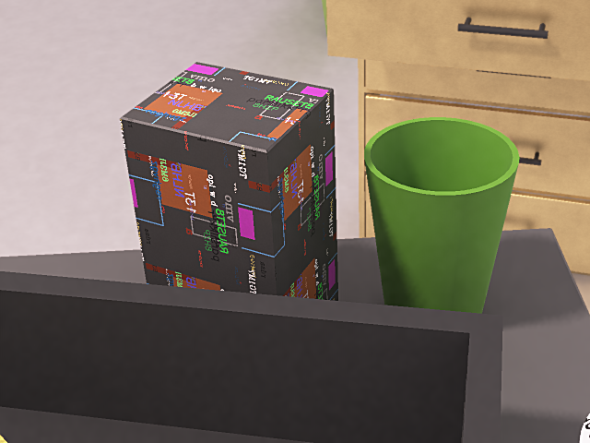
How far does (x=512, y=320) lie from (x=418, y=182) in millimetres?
86

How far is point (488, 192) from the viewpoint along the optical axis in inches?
16.89

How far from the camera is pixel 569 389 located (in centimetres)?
45.2

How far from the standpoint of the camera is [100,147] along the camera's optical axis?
2.335 m

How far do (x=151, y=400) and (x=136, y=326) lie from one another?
0.043m

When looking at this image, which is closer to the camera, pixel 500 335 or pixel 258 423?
pixel 500 335

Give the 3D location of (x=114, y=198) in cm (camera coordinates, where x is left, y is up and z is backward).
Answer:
(40.1, 5.0, -213.8)

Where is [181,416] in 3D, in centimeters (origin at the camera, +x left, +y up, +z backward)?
(5.1, -8.8, -43.4)

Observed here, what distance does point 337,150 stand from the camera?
89.41 inches

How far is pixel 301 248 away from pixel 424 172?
3.65 inches

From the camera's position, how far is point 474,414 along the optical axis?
0.340 meters

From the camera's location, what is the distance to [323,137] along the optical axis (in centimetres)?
43.1

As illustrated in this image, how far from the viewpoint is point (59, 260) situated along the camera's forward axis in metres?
0.555

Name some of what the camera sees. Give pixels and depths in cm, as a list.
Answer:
- box (236, 184): 40.2 cm

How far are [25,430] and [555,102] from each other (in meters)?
1.374

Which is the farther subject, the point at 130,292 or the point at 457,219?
the point at 457,219

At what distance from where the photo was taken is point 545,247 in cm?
54.5

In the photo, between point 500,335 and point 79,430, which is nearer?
point 500,335
